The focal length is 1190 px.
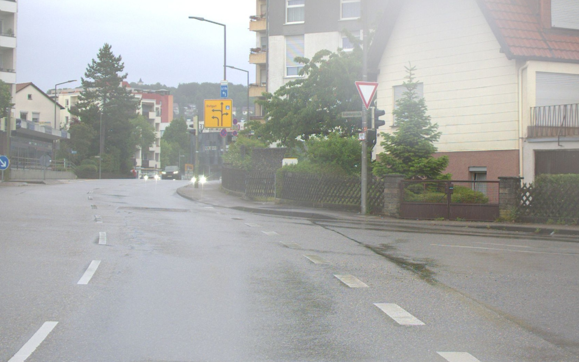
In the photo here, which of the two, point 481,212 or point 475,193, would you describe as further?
point 475,193

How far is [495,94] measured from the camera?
33.9m

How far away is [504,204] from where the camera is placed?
29169 mm

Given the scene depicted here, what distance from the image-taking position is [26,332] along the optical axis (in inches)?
399

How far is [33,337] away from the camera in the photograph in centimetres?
989

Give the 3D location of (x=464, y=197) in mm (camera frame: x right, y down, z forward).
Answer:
(4645, 430, 31547)

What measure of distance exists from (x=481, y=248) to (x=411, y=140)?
12019mm

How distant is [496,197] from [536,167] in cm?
163

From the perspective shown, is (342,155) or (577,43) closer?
(577,43)

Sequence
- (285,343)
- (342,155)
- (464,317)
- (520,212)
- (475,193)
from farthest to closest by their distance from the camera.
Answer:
(342,155)
(475,193)
(520,212)
(464,317)
(285,343)

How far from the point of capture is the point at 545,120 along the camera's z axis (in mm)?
32601

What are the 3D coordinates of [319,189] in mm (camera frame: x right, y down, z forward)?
(857, 246, 34225)

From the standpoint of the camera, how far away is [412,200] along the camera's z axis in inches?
1226

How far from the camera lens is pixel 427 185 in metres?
31.6

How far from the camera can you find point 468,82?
115 feet

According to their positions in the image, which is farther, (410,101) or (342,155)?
(342,155)

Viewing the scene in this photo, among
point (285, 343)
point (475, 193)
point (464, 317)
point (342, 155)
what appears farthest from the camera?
point (342, 155)

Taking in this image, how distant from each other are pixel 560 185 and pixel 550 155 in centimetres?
389

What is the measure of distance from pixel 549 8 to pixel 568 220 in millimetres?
8133

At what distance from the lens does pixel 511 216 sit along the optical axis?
94.7 feet

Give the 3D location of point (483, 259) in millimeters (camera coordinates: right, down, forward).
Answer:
(2942, 1182, 18052)

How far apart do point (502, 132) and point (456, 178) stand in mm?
2698

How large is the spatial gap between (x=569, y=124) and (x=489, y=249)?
13735 millimetres
